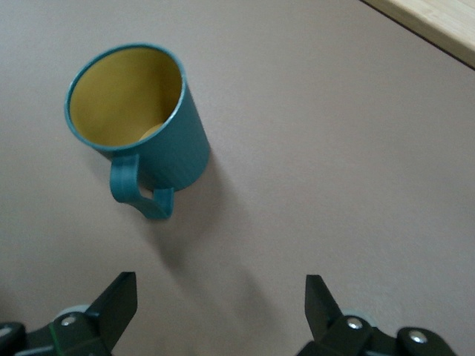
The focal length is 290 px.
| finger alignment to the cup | Left 3.2 inches, up 4.6 inches. |
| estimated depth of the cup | 9.6 inches. |
